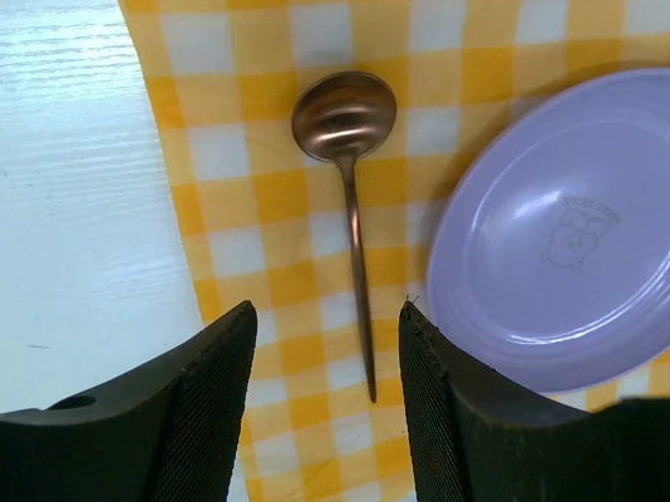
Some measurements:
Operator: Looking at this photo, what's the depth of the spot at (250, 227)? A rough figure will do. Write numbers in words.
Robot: twenty-five centimetres
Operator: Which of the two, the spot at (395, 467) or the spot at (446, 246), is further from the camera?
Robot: the spot at (395, 467)
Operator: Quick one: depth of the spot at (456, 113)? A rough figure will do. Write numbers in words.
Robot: twenty-four centimetres
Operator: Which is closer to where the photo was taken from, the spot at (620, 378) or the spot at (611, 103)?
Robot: the spot at (611, 103)
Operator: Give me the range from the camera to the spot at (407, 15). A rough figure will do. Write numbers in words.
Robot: twenty-one centimetres
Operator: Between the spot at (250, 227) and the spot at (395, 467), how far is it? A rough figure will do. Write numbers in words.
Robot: twenty centimetres
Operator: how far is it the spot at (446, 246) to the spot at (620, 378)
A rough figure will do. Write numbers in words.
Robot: nineteen centimetres
